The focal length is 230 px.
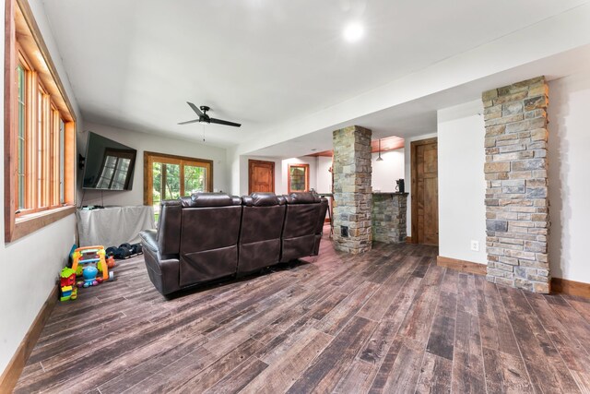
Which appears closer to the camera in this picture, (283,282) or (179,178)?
(283,282)

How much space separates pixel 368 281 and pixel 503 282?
1453 mm

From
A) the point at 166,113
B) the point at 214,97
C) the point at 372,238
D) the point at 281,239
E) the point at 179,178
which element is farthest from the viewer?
the point at 179,178

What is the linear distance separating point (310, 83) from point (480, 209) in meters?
2.74

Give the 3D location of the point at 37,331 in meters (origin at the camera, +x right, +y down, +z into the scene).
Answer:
(-1.76, 0.92, 1.56)

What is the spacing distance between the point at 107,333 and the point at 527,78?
4.42 metres

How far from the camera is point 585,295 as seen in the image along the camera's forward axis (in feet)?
7.25

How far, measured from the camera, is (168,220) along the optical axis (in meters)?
2.01

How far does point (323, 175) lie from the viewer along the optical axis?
8641mm

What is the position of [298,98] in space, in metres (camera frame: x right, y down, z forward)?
(0.05, -1.57, 3.66)

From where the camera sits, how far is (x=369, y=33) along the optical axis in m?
2.19

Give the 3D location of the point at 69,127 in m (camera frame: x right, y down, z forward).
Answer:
(-3.30, -1.01, 3.37)

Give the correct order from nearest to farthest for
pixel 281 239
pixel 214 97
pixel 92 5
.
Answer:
pixel 92 5, pixel 281 239, pixel 214 97

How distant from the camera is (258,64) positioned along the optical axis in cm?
271

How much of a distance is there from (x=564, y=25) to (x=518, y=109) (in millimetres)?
718

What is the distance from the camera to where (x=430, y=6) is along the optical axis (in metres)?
1.88

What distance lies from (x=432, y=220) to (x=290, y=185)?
490cm

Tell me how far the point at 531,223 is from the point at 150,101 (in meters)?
5.30

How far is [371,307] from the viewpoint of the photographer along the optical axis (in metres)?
2.02

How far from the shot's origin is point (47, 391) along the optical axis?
115 cm

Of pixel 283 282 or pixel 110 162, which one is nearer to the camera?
pixel 283 282

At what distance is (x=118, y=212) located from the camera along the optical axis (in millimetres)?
4121
